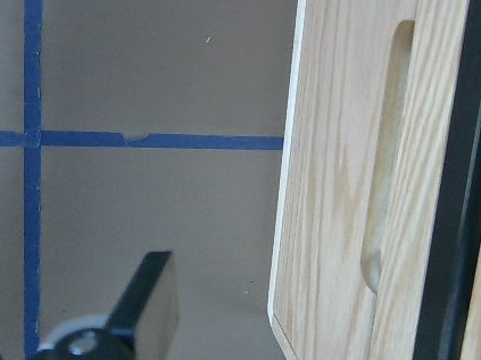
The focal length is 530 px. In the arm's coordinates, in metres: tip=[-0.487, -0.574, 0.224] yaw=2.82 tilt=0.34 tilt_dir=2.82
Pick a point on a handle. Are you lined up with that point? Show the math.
Handle: at (480, 151)
Going straight down, the gripper lands at: (212, 130)
Gap right in the picture ≈ 0.025 m
Gap up in the picture ≈ 0.040 m (measured in the arm's xy plane; from this camera angle, the point appears below the landing spot)
Picture right, in the arm's axes = (cos(yaw), sin(yaw)) = (cos(2.82), sin(2.82)) = (-0.949, 0.316)
Picture up, in the arm's axes = (-sin(yaw), cos(yaw)) = (-0.316, -0.949)
Move = gap right × picture right + gap up × picture up = 0.025 × (-0.949, 0.316) + 0.040 × (-0.316, -0.949) = (-0.036, -0.030) m
New position = tip + move = (-0.487, -0.574) + (-0.036, -0.030) = (-0.523, -0.604) m
Length of the move = √((-0.036)² + (-0.030)²) = 0.047 m
Lined up (within 0.02 m)? 0.047 ≥ 0.02, so no
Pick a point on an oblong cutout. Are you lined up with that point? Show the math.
Oblong cutout: at (389, 161)
Going straight down, the gripper lands at: (212, 130)
Gap right in the picture ≈ 0.056 m
Gap up in the picture ≈ 0.009 m (measured in the arm's xy plane; from this camera angle, the point appears below the landing spot)
Picture right, in the arm's axes = (cos(yaw), sin(yaw)) = (cos(2.82), sin(2.82)) = (-0.949, 0.316)
Picture up, in the arm's axes = (-sin(yaw), cos(yaw)) = (-0.316, -0.949)
Move = gap right × picture right + gap up × picture up = 0.056 × (-0.949, 0.316) + 0.009 × (-0.316, -0.949) = (-0.056, 0.009) m
New position = tip + move = (-0.487, -0.574) + (-0.056, 0.009) = (-0.543, -0.565) m
Length of the move = √((-0.056)² + 0.009²) = 0.057 m
Lined up (within 0.02 m)? 0.057 ≥ 0.02, so no
